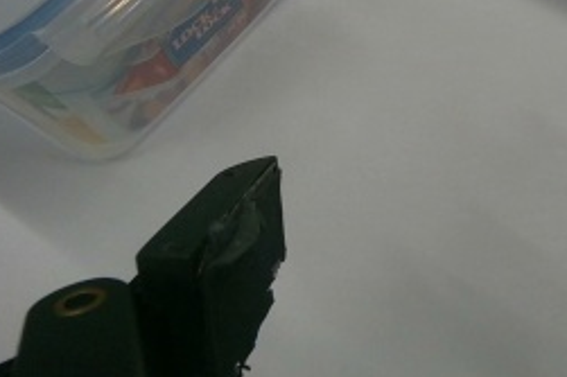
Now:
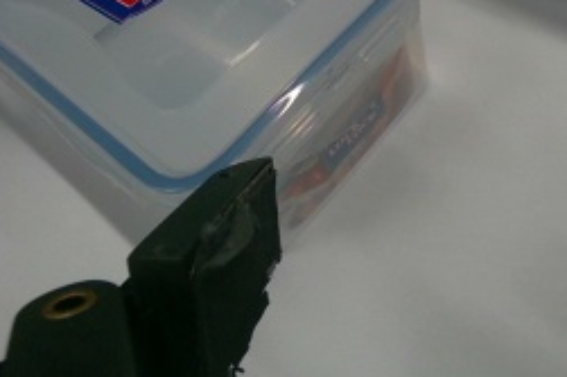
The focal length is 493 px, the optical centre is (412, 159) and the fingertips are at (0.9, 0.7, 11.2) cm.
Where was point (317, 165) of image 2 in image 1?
[159, 57]
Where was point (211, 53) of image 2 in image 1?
out of view
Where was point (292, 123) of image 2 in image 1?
out of view
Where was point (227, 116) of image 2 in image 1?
out of view
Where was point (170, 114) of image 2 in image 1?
out of view
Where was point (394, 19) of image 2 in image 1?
out of view
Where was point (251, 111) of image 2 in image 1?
out of view
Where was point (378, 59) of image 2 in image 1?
out of view
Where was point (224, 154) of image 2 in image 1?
[23, 22]
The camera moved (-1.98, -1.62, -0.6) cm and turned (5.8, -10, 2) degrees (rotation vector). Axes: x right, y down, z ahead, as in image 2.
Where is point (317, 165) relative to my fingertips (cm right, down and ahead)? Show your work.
Same point in image 1: (159, 57)
Lens distortion: small
Without the rotation = (159, 57) rotated by (-5.8, 10, -2) degrees = (260, 120)
Parallax in x = 260 - 317 = -57 px
Pixels from centre = 260 - 412 = -152 px
Depth = (focal length × move right - pixels from centre × move ahead) / parallax = (493 × (-1.98) - (-152) × (-0.6)) / (-57) = (-976.14 - 91.2) / (-57) = -1067.34 / (-57) = 18.7 cm
Right of the camera = (x - centre x) × depth / focal length = (317 - 412) × 18.7 / 493 = -3.6 cm
Down from the camera = (y - centre y) × depth / focal length = (165 - 159) × 18.7 / 493 = 0.2 cm
Offset = (right, down, depth) - fingertips = (-3.6, 0.2, 18.7) - (0.9, 0.7, 11.2) = (-4.5, -0.5, 7.5) cm
Between the fingers? no
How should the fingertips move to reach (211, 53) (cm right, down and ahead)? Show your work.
Same point in image 1: out of view, so can't triangulate
Estimated depth ≈ 16.2 cm
Right of the camera = (x - centre x) × depth / focal length = (211 - 412) × 16.2 / 493 = -6.6 cm
Down from the camera = (y - centre y) × depth / focal length = (53 - 159) × 16.2 / 493 = -3.5 cm
Offset = (right, down, depth) - fingertips = (-6.6, -3.5, 16.2) - (0.9, 0.7, 11.2) = (-7.5, -4.2, 5.0) cm
Between the fingers? no
